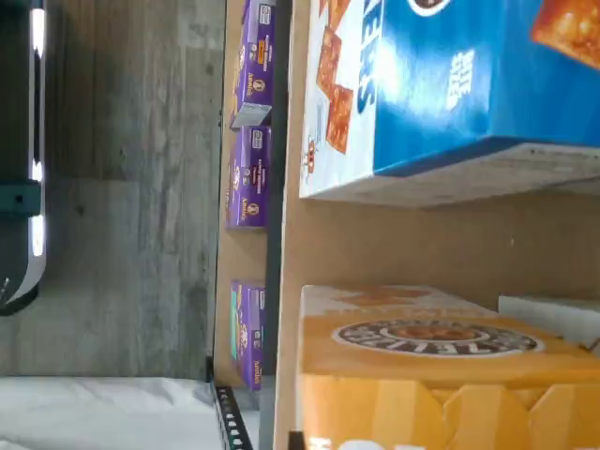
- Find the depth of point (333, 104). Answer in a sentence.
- Looking through the camera, point (333, 104) is about 258 mm away.
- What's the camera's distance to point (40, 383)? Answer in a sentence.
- Point (40, 383) appears at a camera distance of 932 mm.
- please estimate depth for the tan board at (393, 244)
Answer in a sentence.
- The depth of the tan board at (393, 244) is 340 mm.
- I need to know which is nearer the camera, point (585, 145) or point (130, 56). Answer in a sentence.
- Between point (585, 145) and point (130, 56), the one more in the foreground is point (585, 145).
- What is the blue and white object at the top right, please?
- A box of snacks
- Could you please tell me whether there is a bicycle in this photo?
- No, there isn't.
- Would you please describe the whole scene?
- The view looks past tan boards holding packaged goods, with large blue and orange boxes close by on the right and smaller purple boxes farther back. On the left is a grey wood-look floor, with a dark object with a shiny, pale edge above it and some white material at the bottom.
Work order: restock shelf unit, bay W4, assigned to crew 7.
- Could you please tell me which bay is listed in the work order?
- Bay W4
